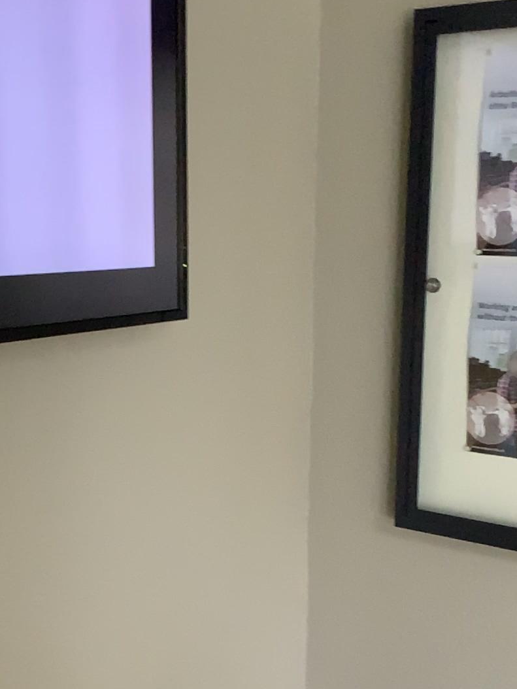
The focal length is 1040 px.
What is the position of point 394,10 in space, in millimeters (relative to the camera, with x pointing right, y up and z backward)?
(294, 720, -2302)

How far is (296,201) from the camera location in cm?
241

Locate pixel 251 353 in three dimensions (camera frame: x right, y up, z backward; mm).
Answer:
(-15, -22, -2339)

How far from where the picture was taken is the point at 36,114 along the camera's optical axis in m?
1.64

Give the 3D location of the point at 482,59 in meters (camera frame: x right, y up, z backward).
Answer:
(0.47, 0.59, -2.20)

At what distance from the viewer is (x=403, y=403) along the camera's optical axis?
7.86 feet

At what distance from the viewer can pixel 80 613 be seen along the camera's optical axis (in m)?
1.94

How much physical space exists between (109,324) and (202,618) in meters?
0.77

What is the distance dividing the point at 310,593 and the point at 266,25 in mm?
1336

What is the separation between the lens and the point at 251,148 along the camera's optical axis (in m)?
2.26

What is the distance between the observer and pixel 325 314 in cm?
245

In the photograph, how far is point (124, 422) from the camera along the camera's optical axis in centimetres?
199

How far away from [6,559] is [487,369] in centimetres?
110

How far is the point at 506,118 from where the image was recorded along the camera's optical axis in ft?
7.16

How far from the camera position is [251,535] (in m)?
2.40
